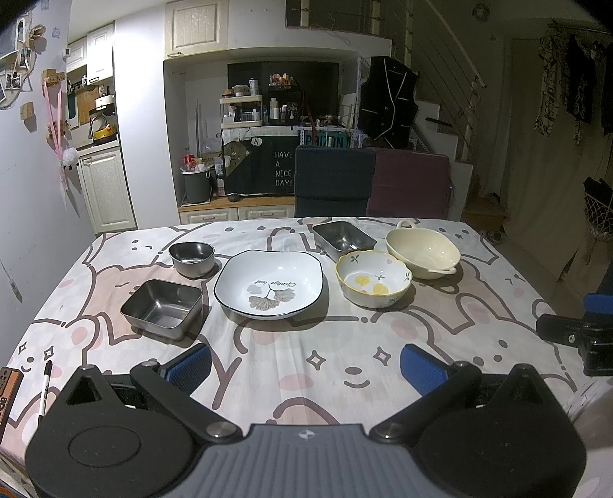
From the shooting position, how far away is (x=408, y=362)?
0.12 metres

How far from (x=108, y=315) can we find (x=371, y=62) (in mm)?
2181

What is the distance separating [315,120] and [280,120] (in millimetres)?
277

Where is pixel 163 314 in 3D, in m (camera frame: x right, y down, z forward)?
(-0.262, 0.065, 0.480)

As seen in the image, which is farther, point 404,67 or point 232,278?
point 404,67

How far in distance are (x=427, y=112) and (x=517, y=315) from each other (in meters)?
2.07

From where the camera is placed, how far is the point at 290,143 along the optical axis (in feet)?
6.71

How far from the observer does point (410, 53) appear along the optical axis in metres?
1.58

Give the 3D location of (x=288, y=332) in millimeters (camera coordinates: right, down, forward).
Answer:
(-26, 79, 424)

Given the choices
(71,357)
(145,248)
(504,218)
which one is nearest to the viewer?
(71,357)

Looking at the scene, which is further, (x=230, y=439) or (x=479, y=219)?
(x=479, y=219)

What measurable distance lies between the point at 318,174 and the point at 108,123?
2.04 meters

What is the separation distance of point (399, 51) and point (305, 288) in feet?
7.12

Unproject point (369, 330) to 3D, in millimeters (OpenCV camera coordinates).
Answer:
(99, 78, 429)

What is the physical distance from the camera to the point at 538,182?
6.623 ft

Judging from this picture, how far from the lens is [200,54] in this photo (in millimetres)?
1484

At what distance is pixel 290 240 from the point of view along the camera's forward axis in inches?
27.62

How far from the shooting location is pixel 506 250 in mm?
2325

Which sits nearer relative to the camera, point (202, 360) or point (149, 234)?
point (202, 360)

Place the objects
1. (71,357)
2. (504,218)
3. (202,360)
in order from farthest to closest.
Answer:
(504,218), (71,357), (202,360)

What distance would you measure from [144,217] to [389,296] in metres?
2.36

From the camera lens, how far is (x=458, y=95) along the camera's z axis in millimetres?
1796

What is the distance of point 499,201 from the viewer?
2.71 meters
